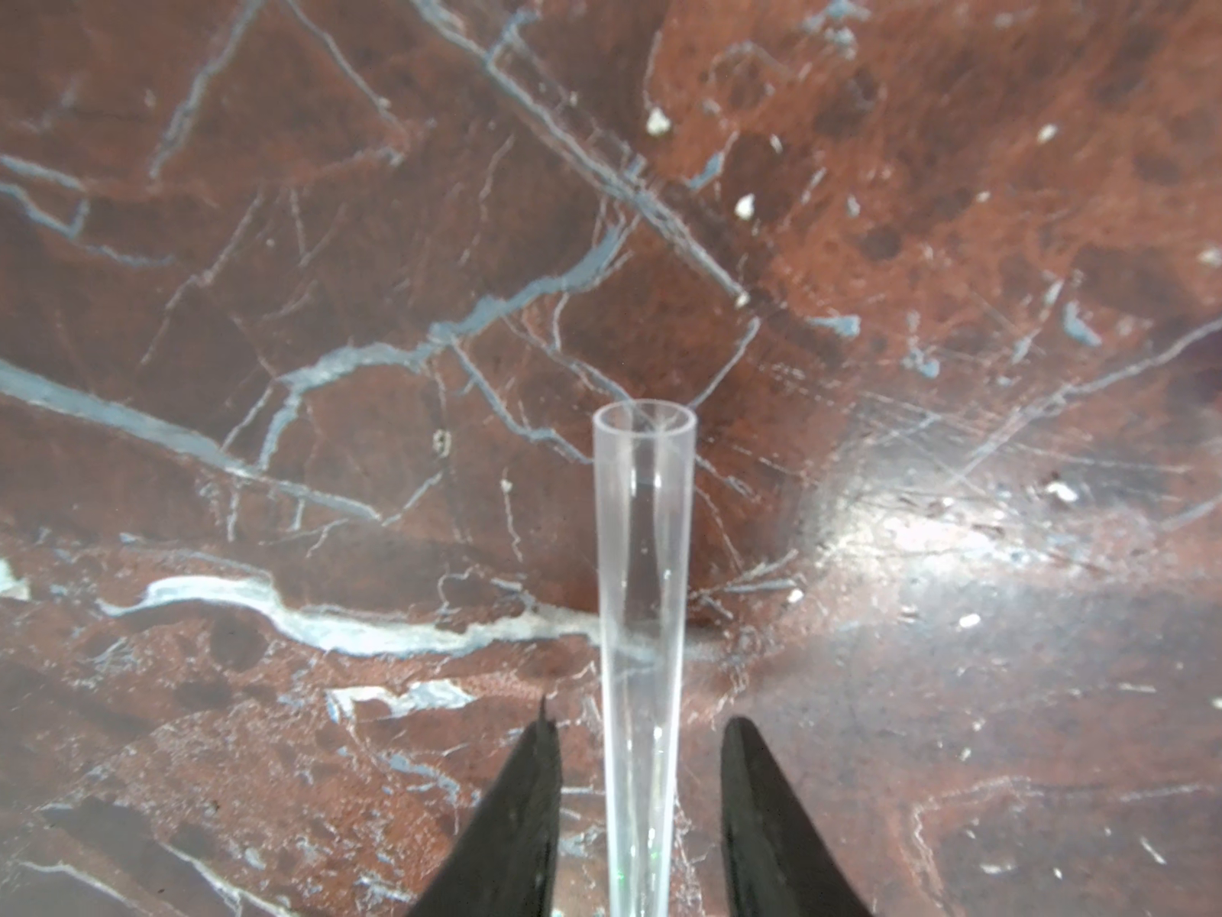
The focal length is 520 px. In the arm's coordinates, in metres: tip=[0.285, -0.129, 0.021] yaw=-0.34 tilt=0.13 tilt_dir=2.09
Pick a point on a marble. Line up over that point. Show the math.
Marble: at (307, 250)
Spot straight below the gripper: (643, 705)
Error right in the image ≈ -0.052 m
Error up in the image ≈ 0.081 m
Image right, in the arm's axes = (cos(yaw), sin(yaw)) = (cos(-0.34), sin(-0.34)) = (0.943, -0.333)
Image up, in the arm's axes = (-sin(yaw), cos(yaw)) = (0.333, 0.943)
Move = error right × image right + error up × image up = -0.052 × (0.943, -0.333) + 0.081 × (0.333, 0.943) = (-0.022, 0.094) m
Goal = tip + move = (0.285, -0.129) + (-0.022, 0.094) = (0.263, -0.035) m
Distance to move = √((-0.022)² + 0.094²) = 0.097 m
Lined up before the move (within 0.02 m)? 0.097 ≥ 0.02, so no
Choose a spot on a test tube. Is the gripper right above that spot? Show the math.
Test tube: at (643, 431)
Spot straight below the gripper: (643, 705)
Error right in the image ≈ 0.001 m
Error up in the image ≈ 0.055 m
Image right, in the arm's axes = (cos(yaw), sin(yaw)) = (cos(-0.34), sin(-0.34)) = (0.943, -0.333)
Image up, in the arm's axes = (-sin(yaw), cos(yaw)) = (0.333, 0.943)
Move = error right × image right + error up × image up = 0.001 × (0.943, -0.333) + 0.055 × (0.333, 0.943) = (0.019, 0.052) m
Goal = tip + move = (0.285, -0.129) + (0.019, 0.052) = (0.304, -0.077) m
Distance to move = √(0.019² + 0.052²) = 0.055 m
Lined up (within 0.02 m)? 0.055 ≥ 0.02, so no
